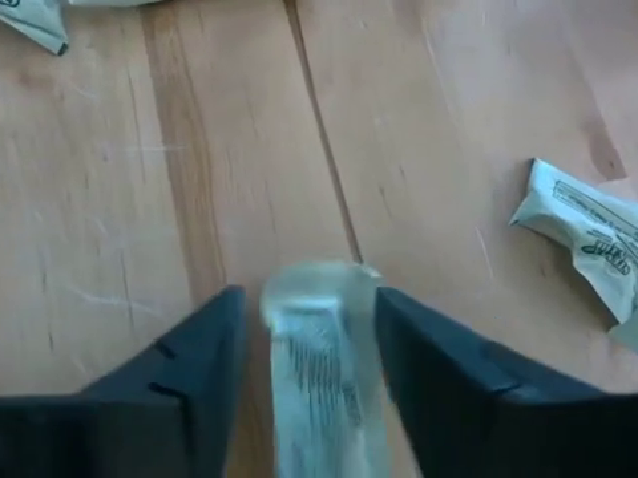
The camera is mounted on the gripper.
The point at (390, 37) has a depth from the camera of 13.3 cm.
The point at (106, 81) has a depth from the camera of 11.5 cm.
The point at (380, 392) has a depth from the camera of 10.7 cm.
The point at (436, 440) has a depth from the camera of 7.9 cm.
